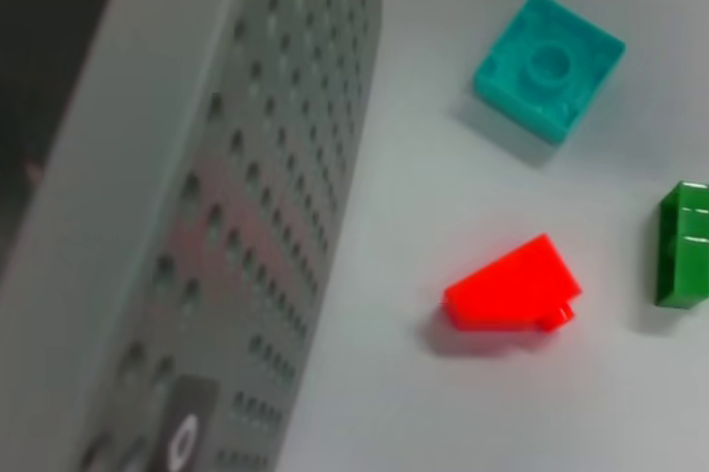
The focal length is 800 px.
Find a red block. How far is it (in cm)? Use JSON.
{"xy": [527, 288], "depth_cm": 21.0}
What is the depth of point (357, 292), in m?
0.23
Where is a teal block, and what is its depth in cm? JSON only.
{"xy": [545, 70], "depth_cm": 22.9}
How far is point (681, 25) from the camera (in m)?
0.24
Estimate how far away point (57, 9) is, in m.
0.24
